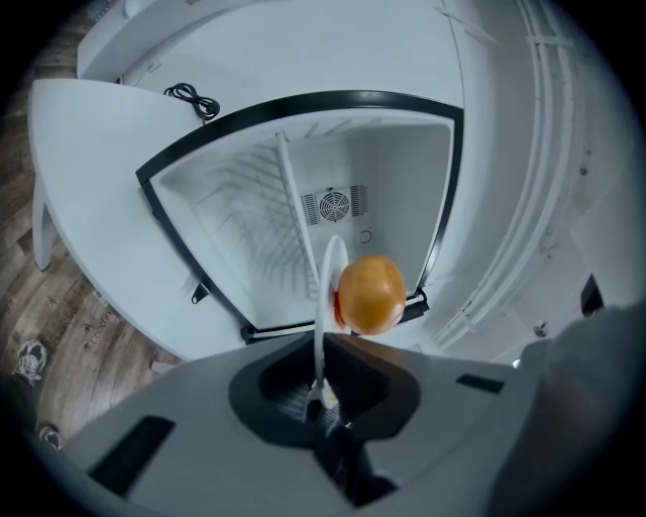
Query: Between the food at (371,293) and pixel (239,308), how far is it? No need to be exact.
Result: about 284 mm
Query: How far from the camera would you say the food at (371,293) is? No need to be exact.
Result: about 127 mm
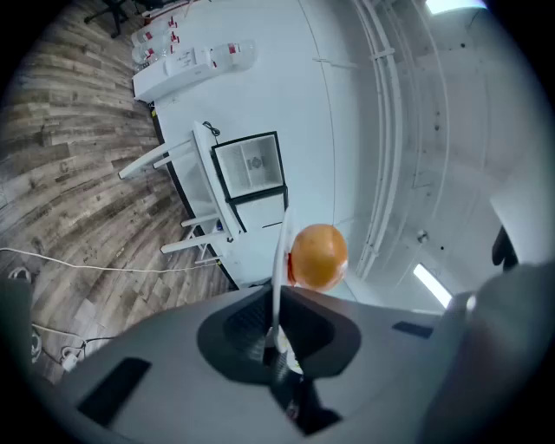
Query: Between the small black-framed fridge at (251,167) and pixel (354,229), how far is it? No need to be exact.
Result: about 2322 mm
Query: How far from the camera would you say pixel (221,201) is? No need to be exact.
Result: about 866 mm
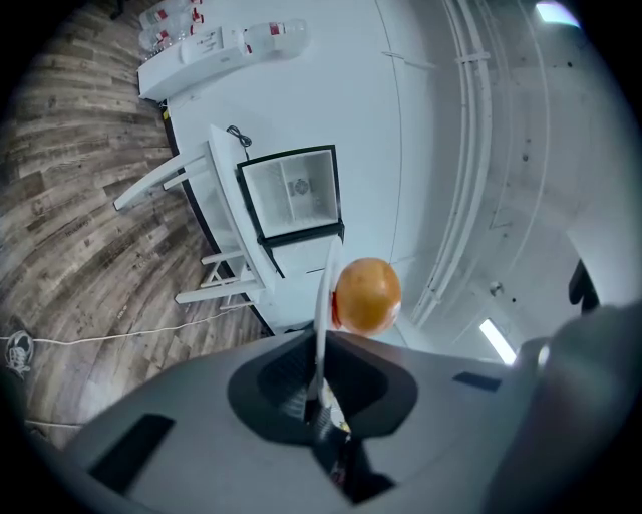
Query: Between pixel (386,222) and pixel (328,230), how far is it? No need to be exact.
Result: about 1191 mm
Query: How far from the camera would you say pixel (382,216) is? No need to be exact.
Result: about 1636 mm
